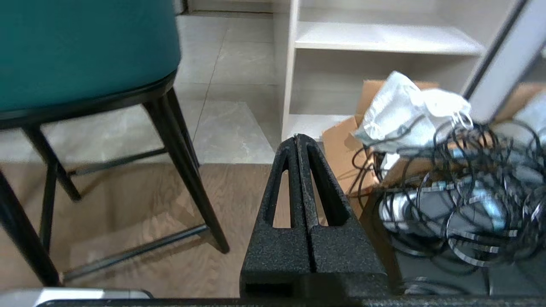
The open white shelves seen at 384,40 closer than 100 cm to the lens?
yes
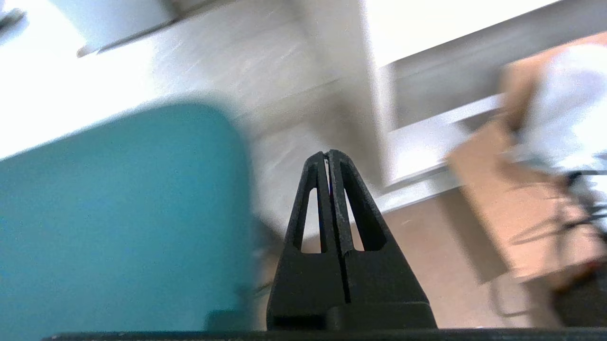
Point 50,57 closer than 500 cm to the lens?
yes
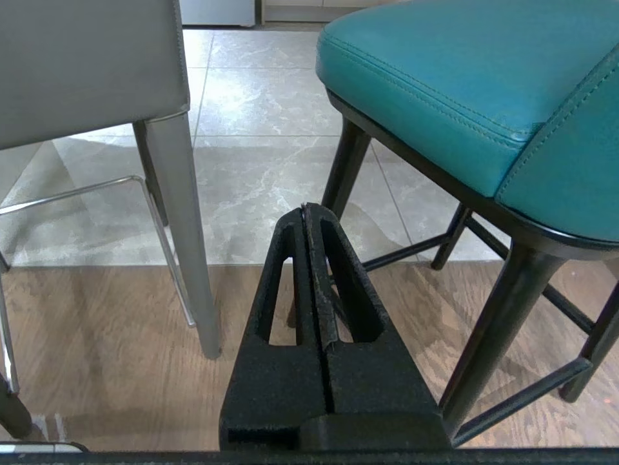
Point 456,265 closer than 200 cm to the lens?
yes
